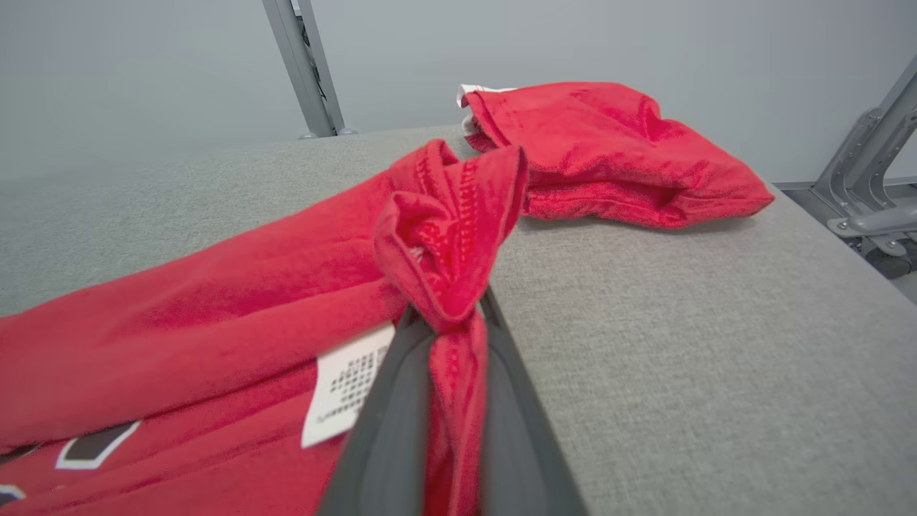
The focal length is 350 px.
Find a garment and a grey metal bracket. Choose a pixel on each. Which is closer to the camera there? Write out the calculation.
Garment: pixel (625, 167), depth ~ 19.3 cm
Grey metal bracket: pixel (829, 188), depth ~ 63.9 cm
Comparison: 19.3 < 63.9
Closer to the camera: garment
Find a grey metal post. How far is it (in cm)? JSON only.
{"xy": [310, 101], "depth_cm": 59.1}
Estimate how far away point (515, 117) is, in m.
0.229
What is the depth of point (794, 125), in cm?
65.1
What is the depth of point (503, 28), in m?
0.531
